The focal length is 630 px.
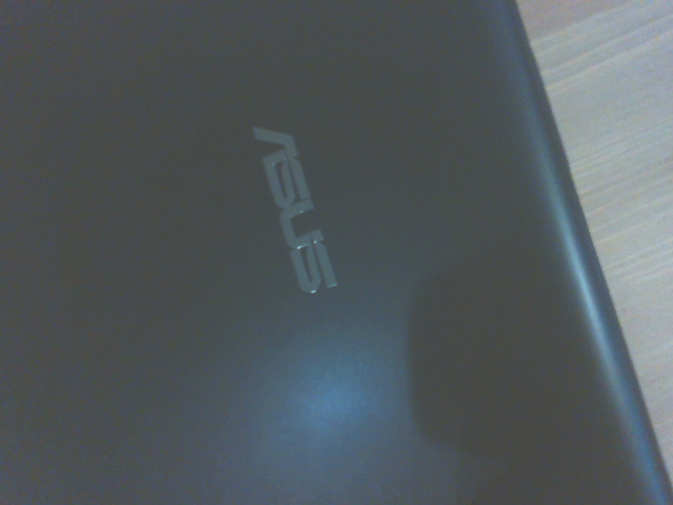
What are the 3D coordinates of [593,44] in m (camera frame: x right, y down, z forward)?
(0.106, -0.088, 0.261)

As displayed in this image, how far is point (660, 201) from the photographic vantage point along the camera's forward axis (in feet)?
0.838

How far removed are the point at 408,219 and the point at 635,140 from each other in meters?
0.168

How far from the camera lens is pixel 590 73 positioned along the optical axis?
25.9 cm

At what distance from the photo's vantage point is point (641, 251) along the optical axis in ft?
0.833

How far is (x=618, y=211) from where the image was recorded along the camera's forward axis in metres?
0.255

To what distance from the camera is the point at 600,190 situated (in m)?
0.255

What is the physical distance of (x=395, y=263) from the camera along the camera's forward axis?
0.131 meters

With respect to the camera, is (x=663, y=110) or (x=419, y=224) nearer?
(x=419, y=224)

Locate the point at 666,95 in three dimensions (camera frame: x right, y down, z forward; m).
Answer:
(0.134, -0.067, 0.258)

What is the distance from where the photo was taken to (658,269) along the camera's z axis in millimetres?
253

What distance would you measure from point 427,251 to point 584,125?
15.8 cm

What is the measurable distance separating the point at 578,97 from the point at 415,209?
16.0 cm

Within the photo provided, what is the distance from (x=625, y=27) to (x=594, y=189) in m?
0.069

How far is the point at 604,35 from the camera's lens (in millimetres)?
262

